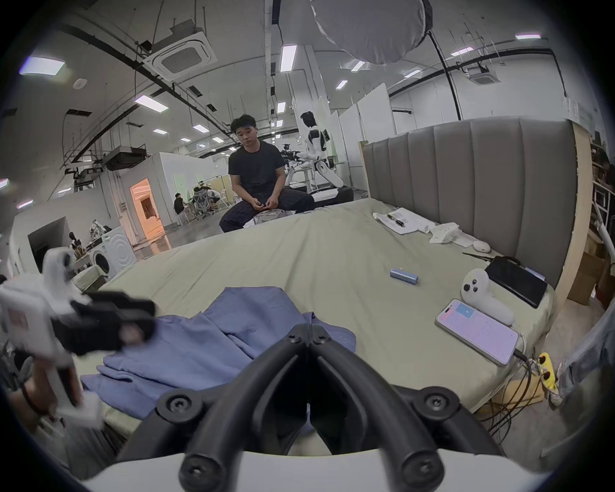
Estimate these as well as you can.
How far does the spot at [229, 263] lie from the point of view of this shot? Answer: 65.1 centimetres
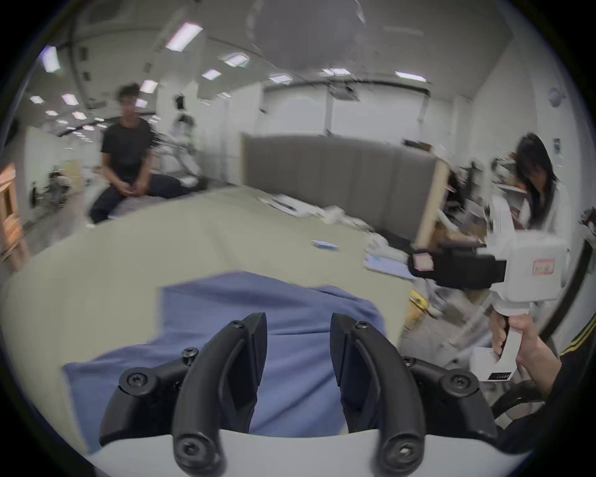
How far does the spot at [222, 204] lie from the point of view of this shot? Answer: 77.2 centimetres
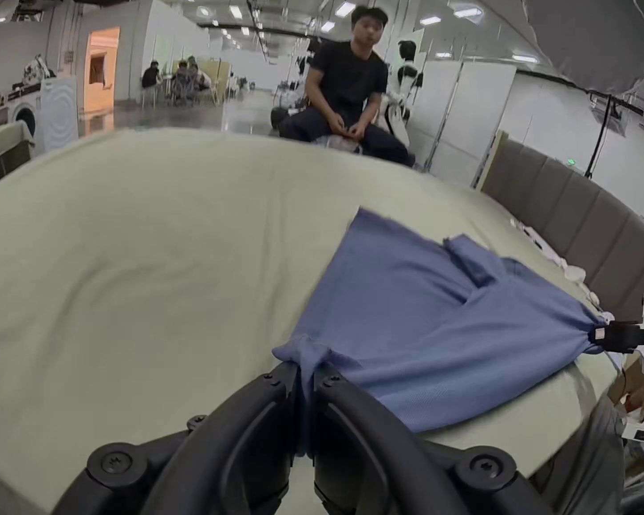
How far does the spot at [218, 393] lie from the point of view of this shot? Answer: 16.5 centimetres
